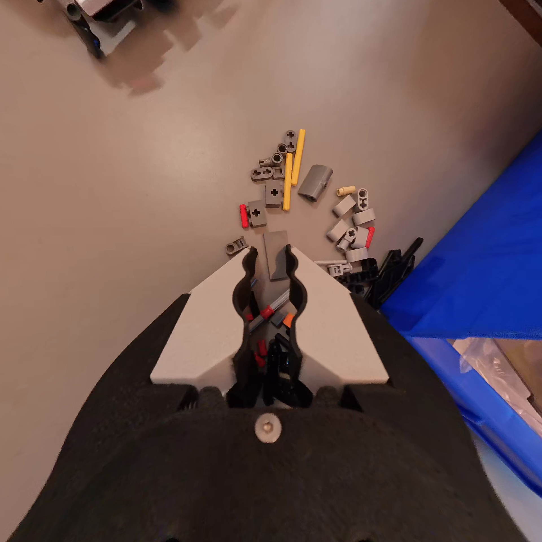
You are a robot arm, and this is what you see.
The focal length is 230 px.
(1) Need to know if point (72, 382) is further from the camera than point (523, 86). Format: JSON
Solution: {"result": false}
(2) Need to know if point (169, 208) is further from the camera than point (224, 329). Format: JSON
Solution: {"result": true}
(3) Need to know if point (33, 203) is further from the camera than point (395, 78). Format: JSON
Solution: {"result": false}
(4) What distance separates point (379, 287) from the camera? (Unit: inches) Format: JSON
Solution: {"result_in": 6.2}
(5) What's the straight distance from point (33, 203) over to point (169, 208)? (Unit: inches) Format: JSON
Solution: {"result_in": 3.2}
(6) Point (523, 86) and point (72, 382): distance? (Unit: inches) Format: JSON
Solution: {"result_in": 15.5}
